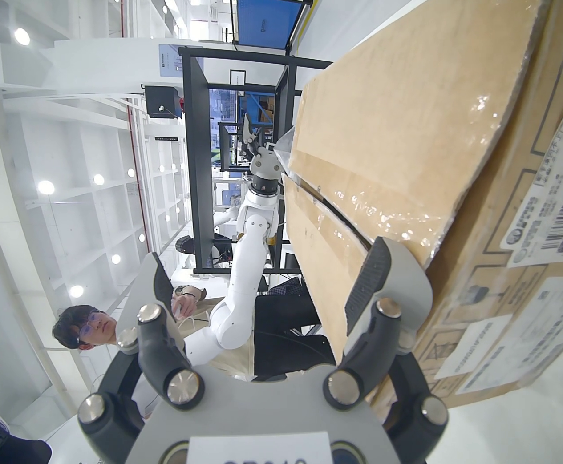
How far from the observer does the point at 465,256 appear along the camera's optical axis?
8.4cm

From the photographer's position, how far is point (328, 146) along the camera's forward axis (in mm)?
194

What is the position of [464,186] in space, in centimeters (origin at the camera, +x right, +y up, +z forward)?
(6.6, 1.6, 7.6)

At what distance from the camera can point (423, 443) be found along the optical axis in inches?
2.24

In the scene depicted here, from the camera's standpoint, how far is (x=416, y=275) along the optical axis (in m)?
0.082

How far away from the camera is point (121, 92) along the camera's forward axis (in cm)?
294.8

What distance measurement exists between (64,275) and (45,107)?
104.43 inches

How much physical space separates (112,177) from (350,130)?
5.583 m

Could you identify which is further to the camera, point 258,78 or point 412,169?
point 258,78

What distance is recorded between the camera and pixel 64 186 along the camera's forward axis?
327.5 cm

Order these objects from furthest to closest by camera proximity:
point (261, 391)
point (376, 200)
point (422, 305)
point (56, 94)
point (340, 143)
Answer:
point (56, 94), point (340, 143), point (376, 200), point (422, 305), point (261, 391)

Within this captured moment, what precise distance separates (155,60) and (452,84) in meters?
4.192

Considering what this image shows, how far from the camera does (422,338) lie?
0.341ft

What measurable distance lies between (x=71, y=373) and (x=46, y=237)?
2.246 meters

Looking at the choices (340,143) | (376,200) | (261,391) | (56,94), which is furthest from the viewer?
(56,94)

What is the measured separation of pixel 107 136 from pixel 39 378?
436.8 cm

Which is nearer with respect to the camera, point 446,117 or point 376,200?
point 446,117

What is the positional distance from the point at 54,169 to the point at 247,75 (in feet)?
11.059

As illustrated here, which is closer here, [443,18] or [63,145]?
[443,18]

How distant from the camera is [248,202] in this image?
0.516 m

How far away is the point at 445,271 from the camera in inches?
3.59

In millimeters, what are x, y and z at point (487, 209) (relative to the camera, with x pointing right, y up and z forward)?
(73, 8, 75)

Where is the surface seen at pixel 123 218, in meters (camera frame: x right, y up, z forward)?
(-3.570, 0.272, 4.605)
